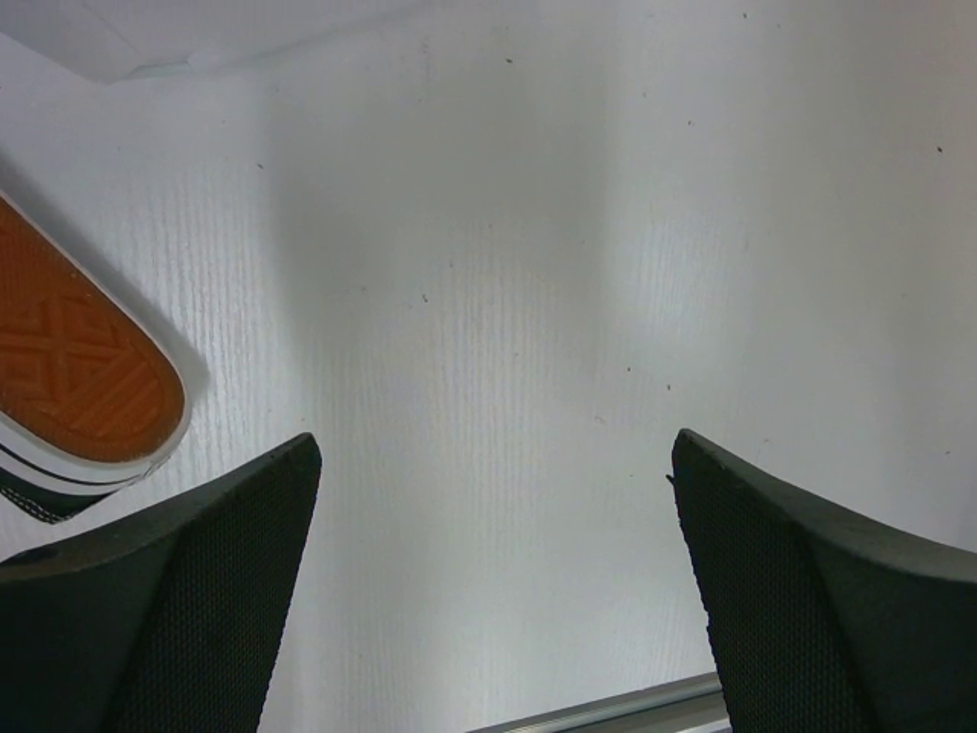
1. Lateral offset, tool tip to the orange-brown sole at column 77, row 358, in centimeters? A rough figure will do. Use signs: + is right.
-14
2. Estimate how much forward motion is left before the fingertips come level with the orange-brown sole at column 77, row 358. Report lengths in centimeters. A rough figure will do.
5
